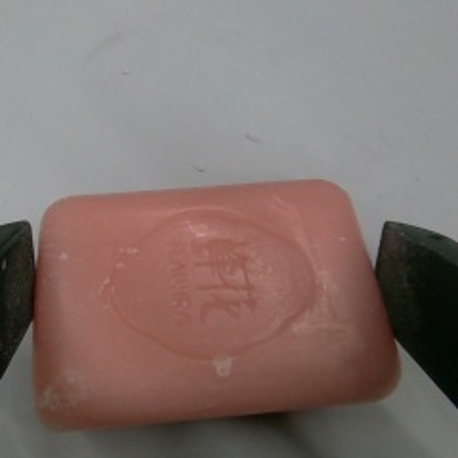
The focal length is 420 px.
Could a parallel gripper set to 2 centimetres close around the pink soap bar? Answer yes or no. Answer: No.
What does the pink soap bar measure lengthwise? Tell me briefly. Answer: around 6.8 centimetres
